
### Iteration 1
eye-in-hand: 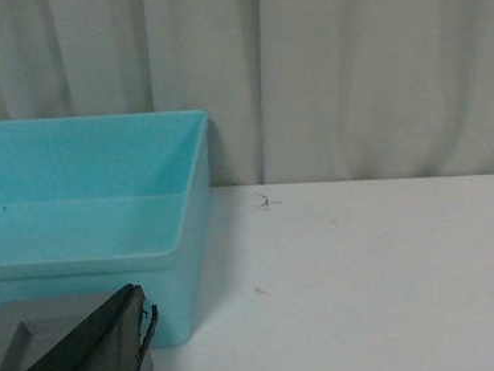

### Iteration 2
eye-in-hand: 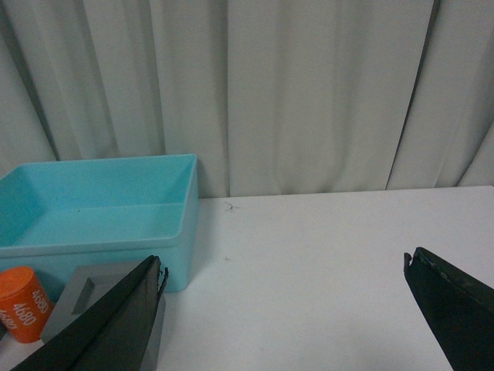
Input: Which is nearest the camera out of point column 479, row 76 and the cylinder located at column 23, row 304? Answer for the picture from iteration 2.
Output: cylinder located at column 23, row 304
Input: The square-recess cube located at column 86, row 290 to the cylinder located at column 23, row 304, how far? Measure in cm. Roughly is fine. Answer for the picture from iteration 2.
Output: 7

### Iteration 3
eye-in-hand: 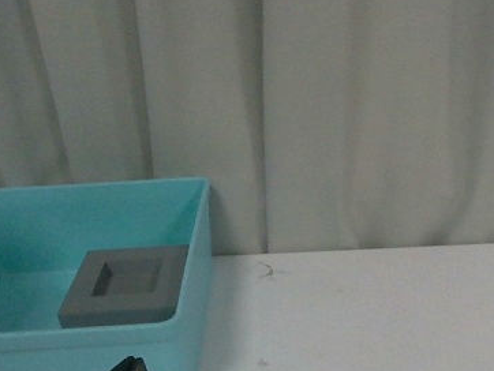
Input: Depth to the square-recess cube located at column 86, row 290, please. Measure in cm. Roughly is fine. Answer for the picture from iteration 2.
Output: 33
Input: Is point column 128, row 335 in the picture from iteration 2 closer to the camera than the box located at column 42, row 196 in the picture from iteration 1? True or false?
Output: True
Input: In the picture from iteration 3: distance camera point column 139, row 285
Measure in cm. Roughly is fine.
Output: 45
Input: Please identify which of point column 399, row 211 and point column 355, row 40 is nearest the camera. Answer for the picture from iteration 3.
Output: point column 355, row 40
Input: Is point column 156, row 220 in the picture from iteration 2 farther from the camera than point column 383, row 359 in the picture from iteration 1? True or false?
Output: True
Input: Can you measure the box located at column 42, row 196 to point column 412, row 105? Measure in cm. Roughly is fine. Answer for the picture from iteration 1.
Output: 42
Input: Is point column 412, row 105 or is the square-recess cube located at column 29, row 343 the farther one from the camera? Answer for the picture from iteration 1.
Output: point column 412, row 105
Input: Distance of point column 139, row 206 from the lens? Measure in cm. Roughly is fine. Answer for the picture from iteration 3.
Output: 58
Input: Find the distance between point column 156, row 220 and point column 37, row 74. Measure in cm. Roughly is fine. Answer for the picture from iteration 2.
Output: 30
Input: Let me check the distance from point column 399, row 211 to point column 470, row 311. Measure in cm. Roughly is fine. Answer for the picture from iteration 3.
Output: 14
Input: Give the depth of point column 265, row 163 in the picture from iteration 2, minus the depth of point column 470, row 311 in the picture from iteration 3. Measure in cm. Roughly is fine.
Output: 8
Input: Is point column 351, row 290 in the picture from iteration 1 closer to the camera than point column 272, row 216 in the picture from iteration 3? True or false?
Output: True
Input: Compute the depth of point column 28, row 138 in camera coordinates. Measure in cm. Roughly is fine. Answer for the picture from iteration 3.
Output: 56
